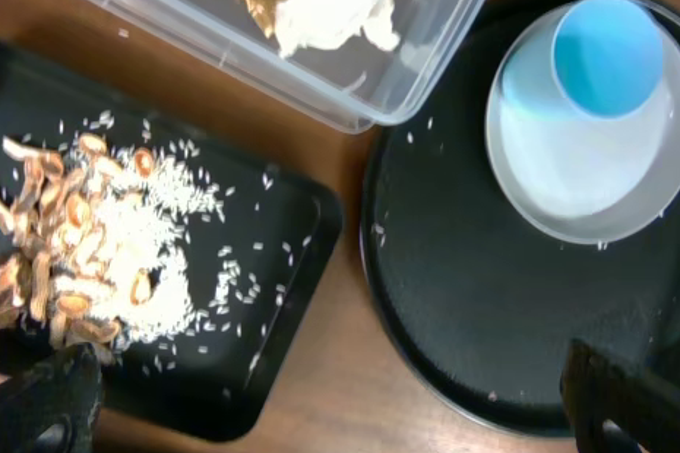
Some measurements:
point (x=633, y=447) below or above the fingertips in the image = below
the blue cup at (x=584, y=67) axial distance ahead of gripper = 10.0in
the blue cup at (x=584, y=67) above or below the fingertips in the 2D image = above
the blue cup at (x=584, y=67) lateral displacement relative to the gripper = 6.6in to the right
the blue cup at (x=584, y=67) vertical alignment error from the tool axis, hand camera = 0.4in up
